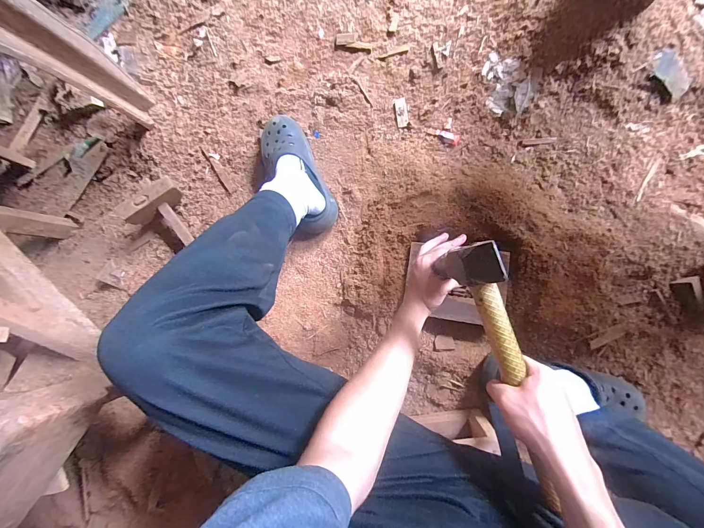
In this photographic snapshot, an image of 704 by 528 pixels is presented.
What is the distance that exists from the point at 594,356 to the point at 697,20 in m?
0.659

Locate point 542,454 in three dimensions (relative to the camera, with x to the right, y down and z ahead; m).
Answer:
(0.181, 0.181, 0.297)

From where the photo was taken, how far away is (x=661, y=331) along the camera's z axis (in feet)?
1.816

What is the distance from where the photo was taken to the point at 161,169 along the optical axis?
2.505ft

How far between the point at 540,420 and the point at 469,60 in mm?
661

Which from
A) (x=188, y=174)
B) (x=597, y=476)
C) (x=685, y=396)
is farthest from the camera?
(x=188, y=174)

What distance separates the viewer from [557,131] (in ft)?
1.982

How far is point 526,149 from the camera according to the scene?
2.002 feet

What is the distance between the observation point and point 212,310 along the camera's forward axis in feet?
1.157

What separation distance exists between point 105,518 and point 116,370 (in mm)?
710

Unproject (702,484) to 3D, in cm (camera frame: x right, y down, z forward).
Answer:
(38.9, 24.5, 34.6)

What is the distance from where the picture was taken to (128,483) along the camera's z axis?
2.168 feet

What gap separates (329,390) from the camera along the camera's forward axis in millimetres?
389

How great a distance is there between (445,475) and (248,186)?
0.662m

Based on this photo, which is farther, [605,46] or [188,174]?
[188,174]

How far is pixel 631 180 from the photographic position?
0.580 m

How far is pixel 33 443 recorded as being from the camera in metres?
0.379

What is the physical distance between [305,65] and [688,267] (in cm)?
84.9

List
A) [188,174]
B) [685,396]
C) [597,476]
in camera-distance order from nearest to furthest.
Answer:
[597,476] < [685,396] < [188,174]

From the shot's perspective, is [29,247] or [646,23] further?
[29,247]

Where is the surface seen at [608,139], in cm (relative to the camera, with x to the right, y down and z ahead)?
(48.2, -23.4, 58.7)

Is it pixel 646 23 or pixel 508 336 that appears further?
pixel 646 23

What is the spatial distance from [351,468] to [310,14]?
884 mm
